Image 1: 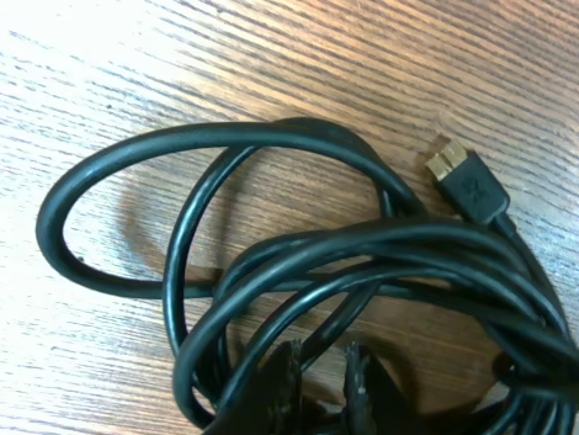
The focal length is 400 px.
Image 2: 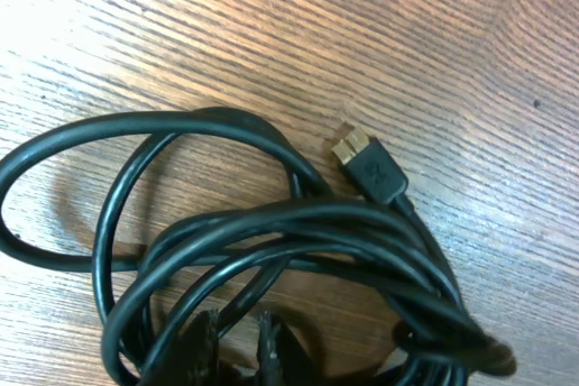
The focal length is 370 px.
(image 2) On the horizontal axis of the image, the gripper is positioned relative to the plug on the left.
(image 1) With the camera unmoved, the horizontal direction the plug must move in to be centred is left.
